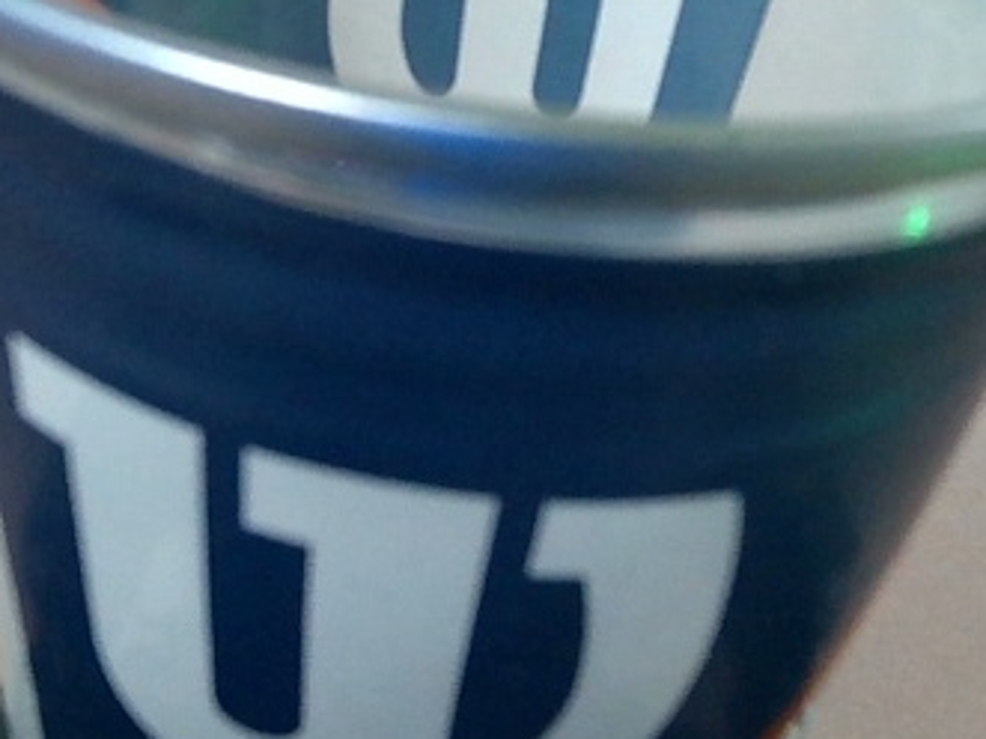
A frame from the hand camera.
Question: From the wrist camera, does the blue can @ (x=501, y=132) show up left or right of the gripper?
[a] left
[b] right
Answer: b

